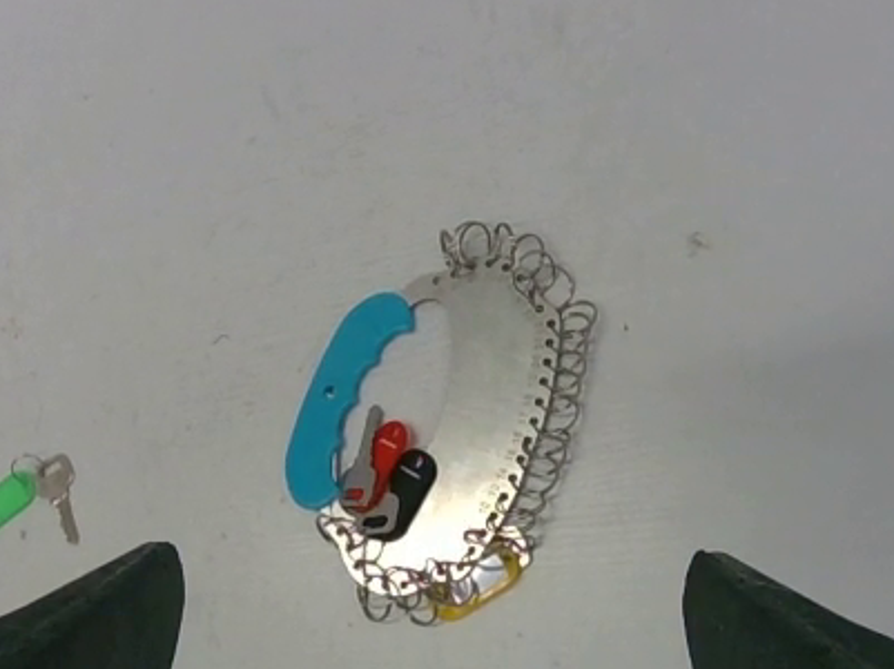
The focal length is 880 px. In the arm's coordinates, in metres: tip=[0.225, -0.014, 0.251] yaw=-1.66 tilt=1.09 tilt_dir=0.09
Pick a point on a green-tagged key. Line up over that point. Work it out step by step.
Green-tagged key: at (5, 500)
Spot straight below the gripper: (625, 598)
Error right in the image ≈ -0.351 m
Error up in the image ≈ 0.056 m
Image right, in the arm's axes = (cos(yaw), sin(yaw)) = (cos(-1.66), sin(-1.66)) = (-0.089, -0.996)
Image up, in the arm's axes = (-sin(yaw), cos(yaw)) = (0.996, -0.089)
Move = error right × image right + error up × image up = -0.351 × (-0.089, -0.996) + 0.056 × (0.996, -0.089) = (0.087, 0.345) m
Target = tip + move = (0.225, -0.014) + (0.087, 0.345) = (0.312, 0.331) m
Distance to move = √(0.087² + 0.345²) = 0.356 m
Already lined up (within 0.02 m)? 0.356 ≥ 0.02, so no
